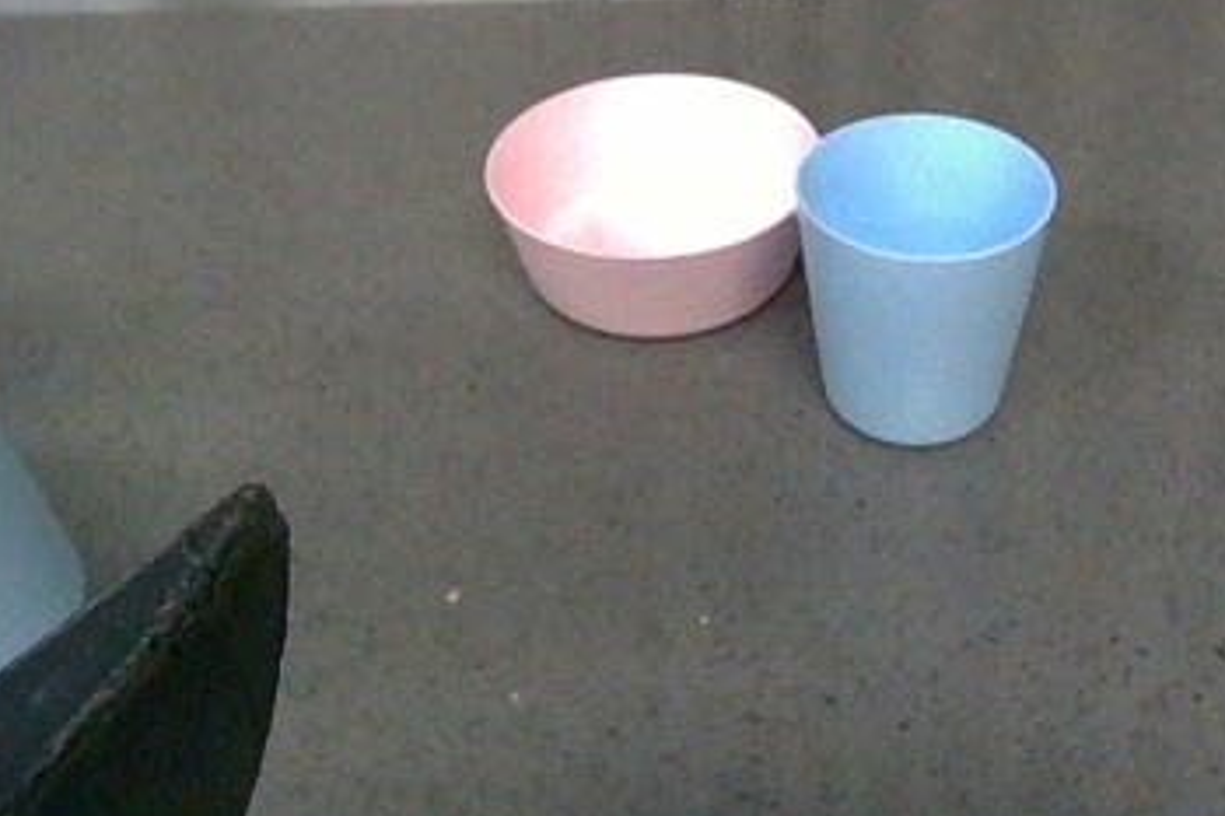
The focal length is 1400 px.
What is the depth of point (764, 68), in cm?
65.4
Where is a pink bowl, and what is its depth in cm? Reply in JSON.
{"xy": [645, 190], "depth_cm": 55.0}
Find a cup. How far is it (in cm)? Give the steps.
Position in the image: (925, 208)
Edge pixels: (927, 113), (927, 443)
Apparent size = 443 - 113 = 330 px
True size ≈ 10.4 cm
Distance = focal length · true size / apparent size = 1400 · 10.4 / 330 = 44.1 cm
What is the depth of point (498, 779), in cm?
34.2
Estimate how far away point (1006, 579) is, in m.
0.39
